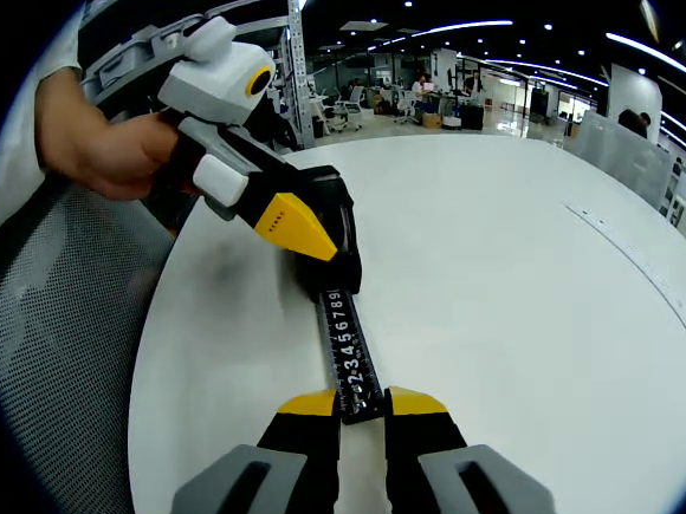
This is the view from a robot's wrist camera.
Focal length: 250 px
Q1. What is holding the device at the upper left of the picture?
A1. A person's hand and arm.

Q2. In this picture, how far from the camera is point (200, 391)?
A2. 13 centimetres.

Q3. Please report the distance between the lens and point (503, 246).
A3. 22 centimetres.

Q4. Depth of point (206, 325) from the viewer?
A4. 18 centimetres.

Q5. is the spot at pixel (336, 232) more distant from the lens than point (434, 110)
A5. No.

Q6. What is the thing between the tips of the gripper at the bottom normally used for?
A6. It is a ruler, used for measuring lengths and drawing straight lines.

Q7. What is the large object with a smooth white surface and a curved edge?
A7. It is a white table.

